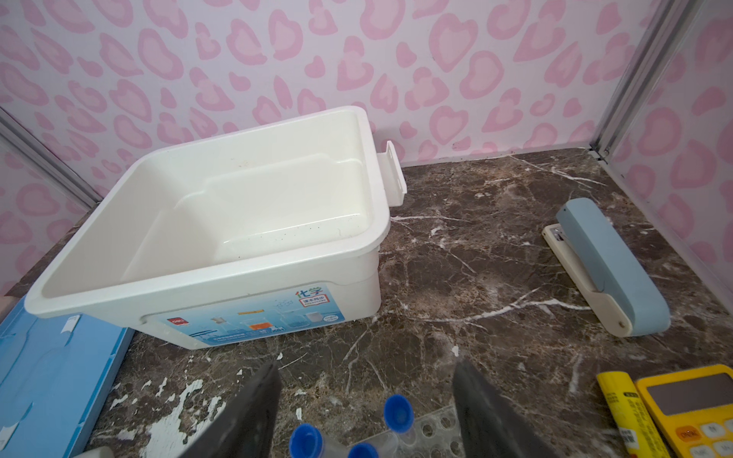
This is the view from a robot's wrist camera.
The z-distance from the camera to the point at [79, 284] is 25.1 cm.
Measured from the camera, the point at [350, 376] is 30.0 cm away.
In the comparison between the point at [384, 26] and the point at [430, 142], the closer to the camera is the point at [384, 26].
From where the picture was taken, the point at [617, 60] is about 41.7 cm away.
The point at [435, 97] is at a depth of 47.3 cm.
